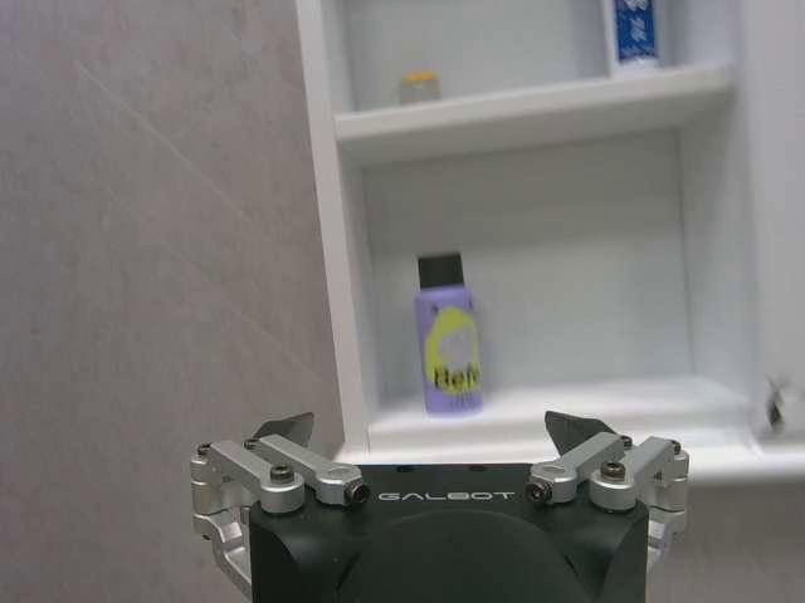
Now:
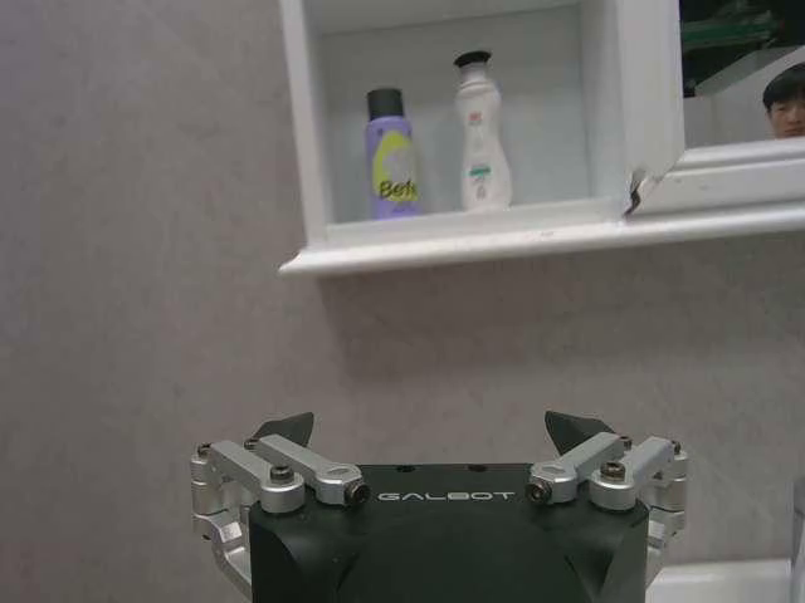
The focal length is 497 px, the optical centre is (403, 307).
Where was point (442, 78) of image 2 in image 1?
[506, 219]
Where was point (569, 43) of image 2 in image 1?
[663, 175]
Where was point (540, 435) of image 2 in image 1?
out of view
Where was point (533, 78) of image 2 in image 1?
[619, 218]
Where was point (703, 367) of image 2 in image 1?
out of view
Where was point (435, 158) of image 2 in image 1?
[498, 314]
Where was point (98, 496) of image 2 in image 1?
out of view
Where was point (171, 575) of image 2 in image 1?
out of view
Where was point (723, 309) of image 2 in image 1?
out of view
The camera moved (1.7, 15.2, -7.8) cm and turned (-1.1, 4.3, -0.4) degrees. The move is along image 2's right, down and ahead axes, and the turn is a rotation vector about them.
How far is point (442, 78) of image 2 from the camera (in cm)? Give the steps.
Match in image 1: (506, 219)
Lens distortion: small
Without the rotation = (506, 219) rotated by (1.1, -4.3, 0.4) degrees = (469, 211)
Disparity in y = 211 - 78 = 133 px
Pixels from centre = 211 - 307 = -96 px
Depth = (focal length · move down - pixels from centre · move ahead) / disparity = (497 · 15.2 - (-96) · (-7.8)) / 133 = (7554.4 - 748.8) / 133 = 6805.6 / 133 = 51.2 cm
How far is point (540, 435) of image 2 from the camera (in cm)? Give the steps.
Match in image 1: out of view, so can't triangulate
Depth ≈ 53.6 cm
